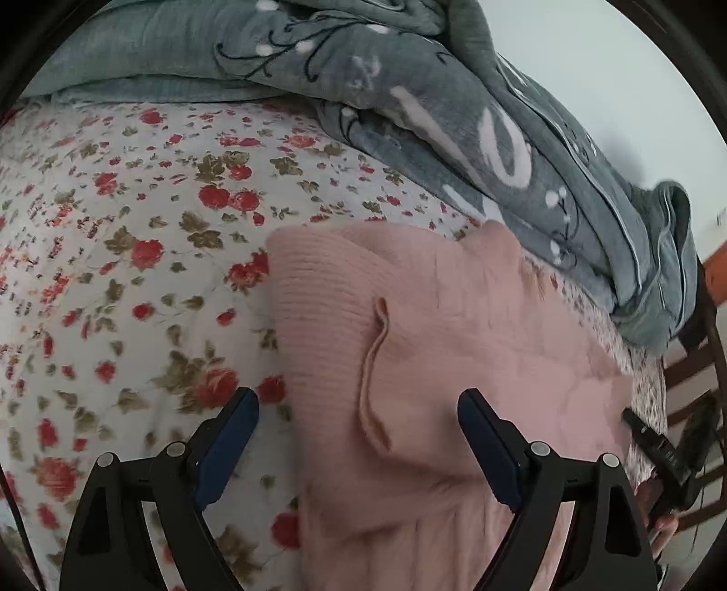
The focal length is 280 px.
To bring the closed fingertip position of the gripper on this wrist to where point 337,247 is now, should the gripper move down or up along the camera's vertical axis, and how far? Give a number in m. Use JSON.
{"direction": "up", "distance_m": 0.066}

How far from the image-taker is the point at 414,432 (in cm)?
10.1

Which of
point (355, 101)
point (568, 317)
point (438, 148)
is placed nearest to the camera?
point (355, 101)

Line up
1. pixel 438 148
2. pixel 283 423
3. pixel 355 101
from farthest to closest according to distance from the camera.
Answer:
pixel 438 148
pixel 355 101
pixel 283 423

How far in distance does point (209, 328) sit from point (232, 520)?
8.5 cm

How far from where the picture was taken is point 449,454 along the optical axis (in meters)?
0.10

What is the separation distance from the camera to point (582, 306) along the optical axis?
1.075 ft

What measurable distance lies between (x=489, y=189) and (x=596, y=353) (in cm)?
26.9

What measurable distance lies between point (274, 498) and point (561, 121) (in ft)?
1.72

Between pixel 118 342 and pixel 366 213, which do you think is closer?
pixel 118 342

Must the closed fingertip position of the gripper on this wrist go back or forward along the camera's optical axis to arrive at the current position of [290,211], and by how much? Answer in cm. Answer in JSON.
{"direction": "forward", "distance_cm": 4.3}

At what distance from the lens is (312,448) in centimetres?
9.3

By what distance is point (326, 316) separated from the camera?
11.0 cm

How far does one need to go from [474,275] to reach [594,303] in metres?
0.36

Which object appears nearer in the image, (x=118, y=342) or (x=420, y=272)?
(x=118, y=342)

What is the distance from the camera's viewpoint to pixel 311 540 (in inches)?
3.42

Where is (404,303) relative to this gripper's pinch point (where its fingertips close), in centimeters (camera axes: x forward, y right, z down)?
(0.7, 2.3, -4.1)

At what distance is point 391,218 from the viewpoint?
21.1 centimetres

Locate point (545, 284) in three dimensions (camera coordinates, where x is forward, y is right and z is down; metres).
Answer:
(0.277, 0.221, -0.038)

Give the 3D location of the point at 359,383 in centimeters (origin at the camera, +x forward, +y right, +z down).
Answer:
(10.4, 0.0, 2.5)

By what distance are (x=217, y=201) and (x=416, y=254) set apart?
0.13m

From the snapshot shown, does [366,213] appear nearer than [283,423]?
No

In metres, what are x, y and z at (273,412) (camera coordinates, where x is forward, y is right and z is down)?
(0.111, -0.036, 0.041)

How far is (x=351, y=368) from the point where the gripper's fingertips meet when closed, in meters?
0.03

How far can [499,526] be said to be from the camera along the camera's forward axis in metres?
0.11

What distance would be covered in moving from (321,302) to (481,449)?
8.4 cm

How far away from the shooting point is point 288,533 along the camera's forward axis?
0.09 m
